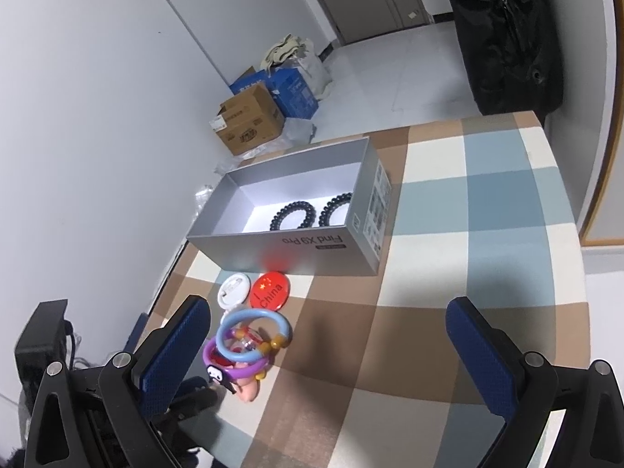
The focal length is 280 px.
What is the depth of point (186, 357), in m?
0.08
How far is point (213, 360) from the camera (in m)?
0.19
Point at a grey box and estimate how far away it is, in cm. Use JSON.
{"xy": [236, 214], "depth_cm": 32.5}
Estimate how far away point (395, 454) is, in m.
0.12
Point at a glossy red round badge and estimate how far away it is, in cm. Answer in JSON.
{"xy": [269, 291], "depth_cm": 24.4}
